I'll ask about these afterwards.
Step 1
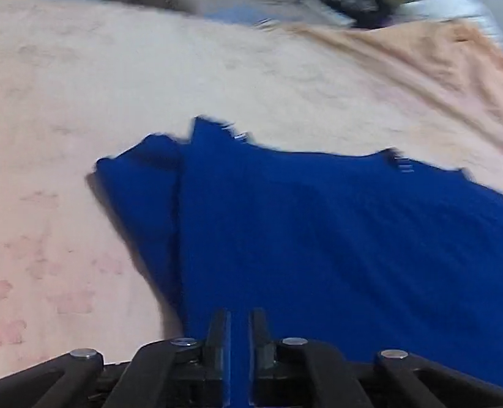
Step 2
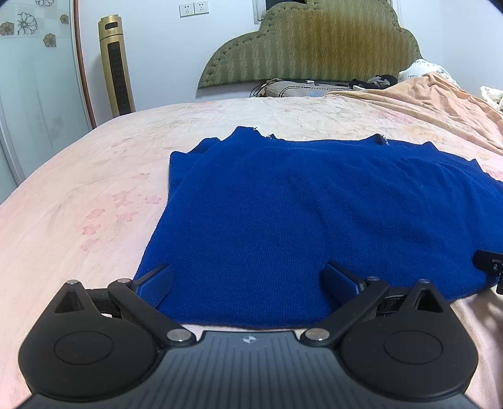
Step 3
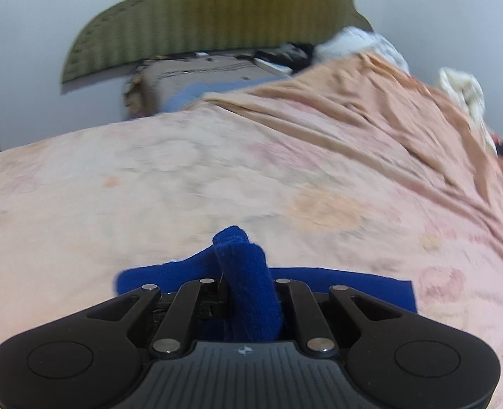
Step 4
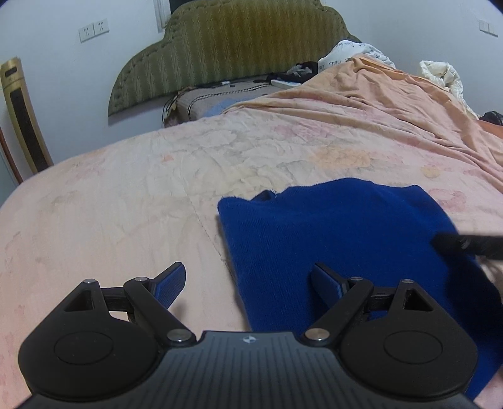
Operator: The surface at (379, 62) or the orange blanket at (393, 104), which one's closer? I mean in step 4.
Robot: the orange blanket at (393, 104)
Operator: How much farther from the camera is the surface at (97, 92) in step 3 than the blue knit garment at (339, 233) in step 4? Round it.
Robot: 84 cm
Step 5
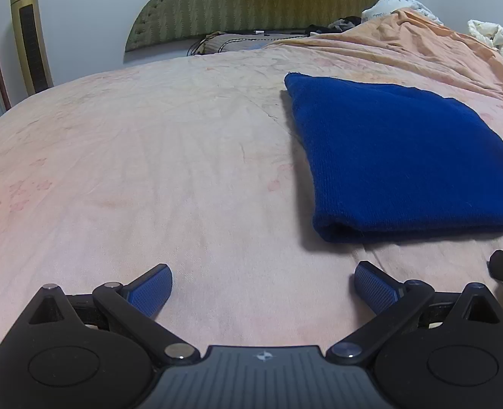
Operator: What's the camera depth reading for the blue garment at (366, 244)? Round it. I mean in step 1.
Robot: 31 cm
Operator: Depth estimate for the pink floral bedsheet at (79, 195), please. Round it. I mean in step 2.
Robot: 25 cm
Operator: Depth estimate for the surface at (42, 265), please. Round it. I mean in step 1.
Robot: 23 cm
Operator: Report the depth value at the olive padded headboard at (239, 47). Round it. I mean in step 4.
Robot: 117 cm
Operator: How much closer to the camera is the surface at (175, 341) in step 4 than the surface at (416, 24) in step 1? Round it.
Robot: 87 cm
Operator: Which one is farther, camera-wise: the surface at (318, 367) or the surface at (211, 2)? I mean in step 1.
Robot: the surface at (211, 2)
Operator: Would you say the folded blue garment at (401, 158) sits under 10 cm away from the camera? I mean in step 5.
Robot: no
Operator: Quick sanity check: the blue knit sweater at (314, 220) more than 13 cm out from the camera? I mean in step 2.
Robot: yes
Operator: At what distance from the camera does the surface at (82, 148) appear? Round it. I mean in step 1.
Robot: 32 cm
